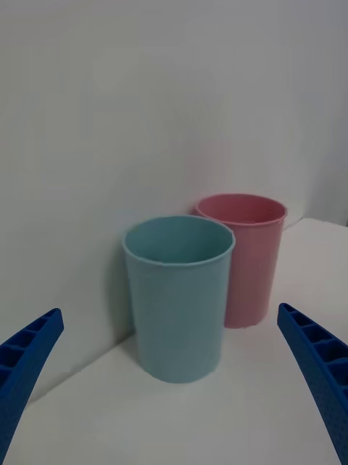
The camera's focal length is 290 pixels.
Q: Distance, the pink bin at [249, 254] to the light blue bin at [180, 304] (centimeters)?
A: 16.6 centimetres or so.
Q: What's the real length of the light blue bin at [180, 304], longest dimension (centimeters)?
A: Roughly 26.6 centimetres.
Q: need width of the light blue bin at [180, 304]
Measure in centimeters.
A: About 14.3 centimetres, judging by the image.
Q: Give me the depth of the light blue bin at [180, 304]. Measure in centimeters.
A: That's 38.2 centimetres.
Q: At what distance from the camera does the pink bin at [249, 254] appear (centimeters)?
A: Approximately 48.0 centimetres.
